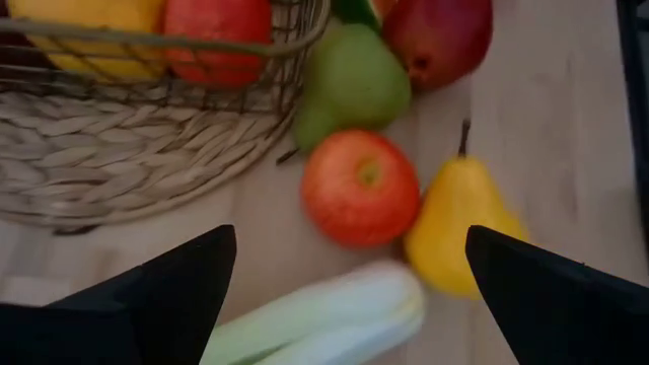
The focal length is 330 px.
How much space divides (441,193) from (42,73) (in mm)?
293

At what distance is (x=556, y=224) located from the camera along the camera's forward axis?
0.266m

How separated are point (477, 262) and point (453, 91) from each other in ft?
0.737

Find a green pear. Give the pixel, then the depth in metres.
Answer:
(351, 83), 0.206 metres

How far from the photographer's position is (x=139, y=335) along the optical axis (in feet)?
0.195

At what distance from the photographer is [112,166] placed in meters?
0.232

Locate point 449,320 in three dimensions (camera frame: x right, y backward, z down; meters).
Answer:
(0.089, -0.235, 0.097)

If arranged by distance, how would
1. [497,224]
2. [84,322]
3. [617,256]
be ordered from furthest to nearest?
[617,256] > [497,224] > [84,322]

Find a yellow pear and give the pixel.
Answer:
[461, 223]

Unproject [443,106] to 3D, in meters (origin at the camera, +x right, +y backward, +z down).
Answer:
(0.101, -0.283, -0.068)

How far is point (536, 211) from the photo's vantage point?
0.267 m

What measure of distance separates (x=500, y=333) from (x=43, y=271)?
1.040 feet

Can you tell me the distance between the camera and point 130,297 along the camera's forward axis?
0.196 feet

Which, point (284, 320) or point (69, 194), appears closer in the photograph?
point (284, 320)

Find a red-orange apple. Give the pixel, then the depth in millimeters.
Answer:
(361, 187), 188 millimeters

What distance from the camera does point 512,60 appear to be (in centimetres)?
30.4

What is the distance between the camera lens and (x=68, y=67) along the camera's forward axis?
0.207 m

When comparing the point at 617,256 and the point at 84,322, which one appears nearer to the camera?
the point at 84,322

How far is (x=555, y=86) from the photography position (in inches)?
11.87

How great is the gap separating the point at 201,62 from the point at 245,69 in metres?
0.028

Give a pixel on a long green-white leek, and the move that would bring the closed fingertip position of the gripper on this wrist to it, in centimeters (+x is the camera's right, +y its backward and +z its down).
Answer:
(325, 323), offset (-1.1, -7.5, 5.9)
